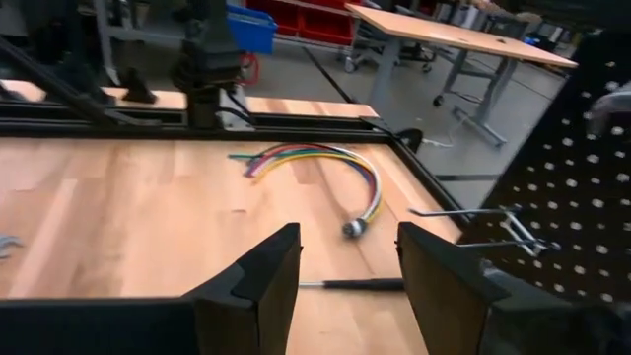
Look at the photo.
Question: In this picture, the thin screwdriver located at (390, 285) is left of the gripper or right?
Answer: right

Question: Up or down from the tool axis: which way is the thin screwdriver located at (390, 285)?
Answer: down

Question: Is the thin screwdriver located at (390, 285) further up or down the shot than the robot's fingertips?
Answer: down

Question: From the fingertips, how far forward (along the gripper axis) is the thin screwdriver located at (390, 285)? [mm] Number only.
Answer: 205

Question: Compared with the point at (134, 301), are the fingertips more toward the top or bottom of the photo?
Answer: top

